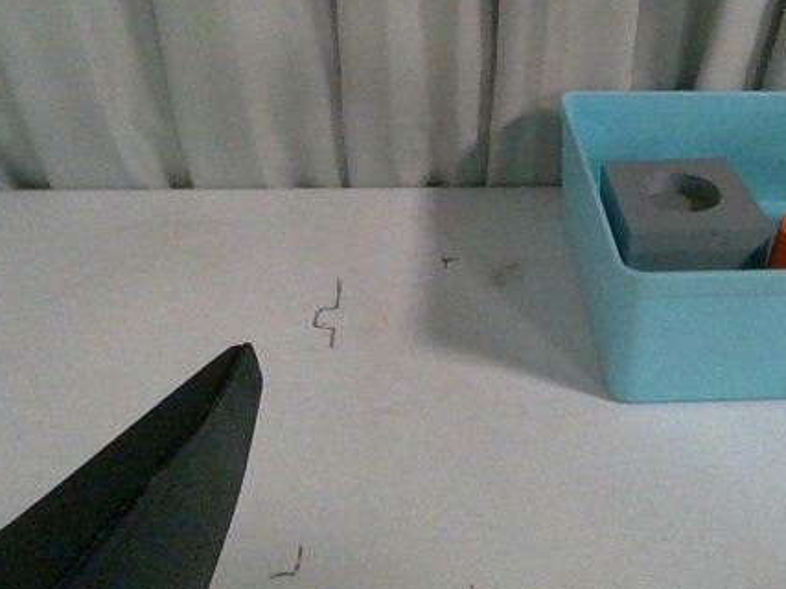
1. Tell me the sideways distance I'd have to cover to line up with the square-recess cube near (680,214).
The left-right offset of the square-recess cube near (680,214) with respect to the end effector is 11.8 cm right.
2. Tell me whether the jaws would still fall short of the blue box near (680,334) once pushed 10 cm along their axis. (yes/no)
Yes
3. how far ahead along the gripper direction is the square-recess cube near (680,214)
Projected onto the approach axis, the distance from the fingertips to the square-recess cube near (680,214) comes to 31.4 cm.
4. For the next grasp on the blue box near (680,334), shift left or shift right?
To grasp the blue box near (680,334), the jaws have to slide right.
